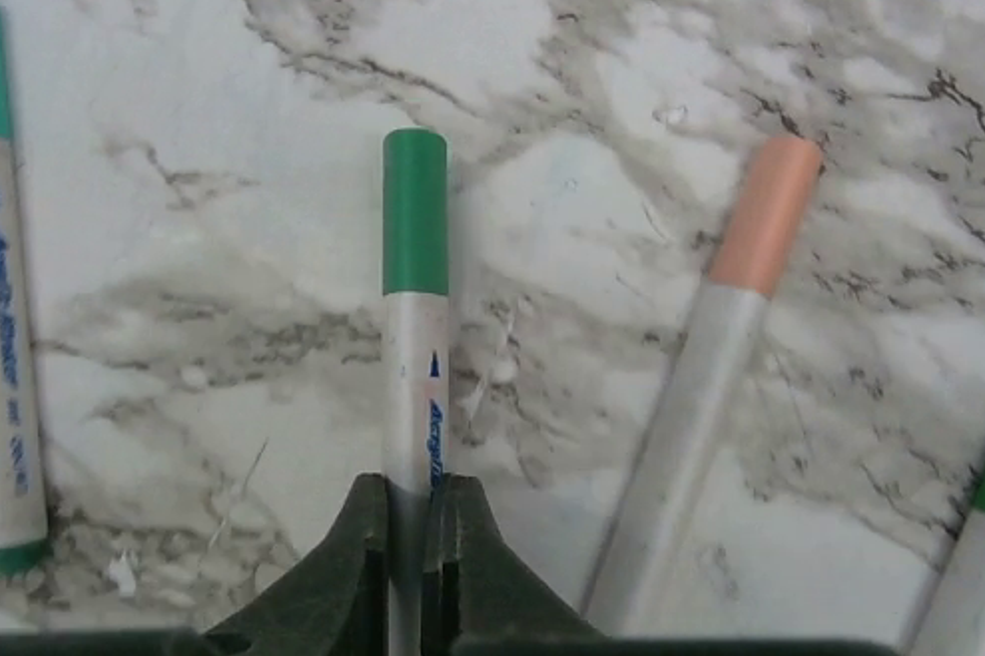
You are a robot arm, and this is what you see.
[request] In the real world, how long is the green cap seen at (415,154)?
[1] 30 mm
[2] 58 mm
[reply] 1
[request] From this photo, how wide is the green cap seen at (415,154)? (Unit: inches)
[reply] 0.4 in.
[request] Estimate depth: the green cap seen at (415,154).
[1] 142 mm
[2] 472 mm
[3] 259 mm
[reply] 1
